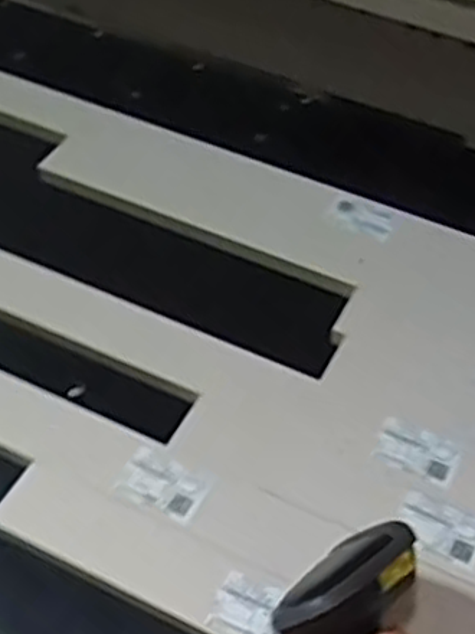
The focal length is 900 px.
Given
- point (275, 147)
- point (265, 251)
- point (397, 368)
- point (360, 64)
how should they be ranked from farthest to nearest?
point (360, 64)
point (275, 147)
point (265, 251)
point (397, 368)

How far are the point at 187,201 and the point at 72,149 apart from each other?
5.43 inches

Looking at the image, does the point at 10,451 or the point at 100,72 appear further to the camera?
the point at 100,72

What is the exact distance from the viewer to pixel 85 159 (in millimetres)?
836

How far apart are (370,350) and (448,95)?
518mm

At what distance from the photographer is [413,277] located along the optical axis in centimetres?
73.7

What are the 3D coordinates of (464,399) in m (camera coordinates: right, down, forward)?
(0.166, 0.061, 0.656)

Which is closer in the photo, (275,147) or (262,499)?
(262,499)

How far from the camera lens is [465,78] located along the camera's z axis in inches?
40.10

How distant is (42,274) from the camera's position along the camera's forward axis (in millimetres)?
731

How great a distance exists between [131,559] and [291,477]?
119 mm

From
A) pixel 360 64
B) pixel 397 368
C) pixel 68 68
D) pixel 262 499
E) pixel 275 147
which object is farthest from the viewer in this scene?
pixel 360 64

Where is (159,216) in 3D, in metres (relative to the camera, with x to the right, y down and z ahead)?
(-0.067, -0.087, 0.784)

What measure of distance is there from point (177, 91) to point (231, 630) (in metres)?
0.585

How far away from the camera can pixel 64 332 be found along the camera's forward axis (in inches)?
27.47

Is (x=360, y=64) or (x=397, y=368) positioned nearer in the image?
(x=397, y=368)

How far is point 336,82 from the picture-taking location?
120.9cm

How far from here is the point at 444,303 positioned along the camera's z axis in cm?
71.7

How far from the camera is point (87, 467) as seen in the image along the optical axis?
0.612 meters

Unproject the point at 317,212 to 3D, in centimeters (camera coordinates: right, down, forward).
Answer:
(7.0, -9.1, 78.1)

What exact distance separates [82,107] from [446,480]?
0.497 metres

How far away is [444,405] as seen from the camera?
65.4 centimetres

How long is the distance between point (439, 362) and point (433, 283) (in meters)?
0.082
